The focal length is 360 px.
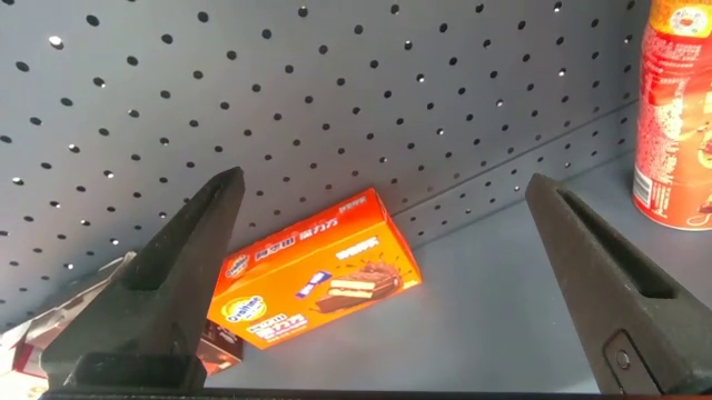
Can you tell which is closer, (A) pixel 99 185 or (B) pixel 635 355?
(B) pixel 635 355

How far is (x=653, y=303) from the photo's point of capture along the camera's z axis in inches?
2.94

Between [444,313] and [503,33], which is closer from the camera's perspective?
[503,33]

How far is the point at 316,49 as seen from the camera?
221 mm

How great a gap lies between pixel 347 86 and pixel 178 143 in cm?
12.0

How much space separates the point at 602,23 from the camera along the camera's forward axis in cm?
25.0

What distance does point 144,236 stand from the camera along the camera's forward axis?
0.942 feet

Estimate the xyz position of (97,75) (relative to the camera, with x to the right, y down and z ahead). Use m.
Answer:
(-0.147, -0.073, 0.204)

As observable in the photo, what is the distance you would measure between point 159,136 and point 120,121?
0.02m

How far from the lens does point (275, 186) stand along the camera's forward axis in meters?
0.28

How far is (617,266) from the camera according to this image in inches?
3.40

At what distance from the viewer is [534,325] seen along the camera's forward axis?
0.27m

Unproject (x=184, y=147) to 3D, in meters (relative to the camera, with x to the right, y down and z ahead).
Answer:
(-0.117, -0.038, 0.245)

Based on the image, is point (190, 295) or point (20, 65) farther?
point (20, 65)

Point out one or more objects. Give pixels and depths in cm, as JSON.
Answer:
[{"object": "orange biscuit box", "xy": [317, 277], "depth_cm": 29.5}]

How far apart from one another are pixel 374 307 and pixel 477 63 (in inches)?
8.62

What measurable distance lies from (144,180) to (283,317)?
15.9cm

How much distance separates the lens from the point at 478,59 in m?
0.25
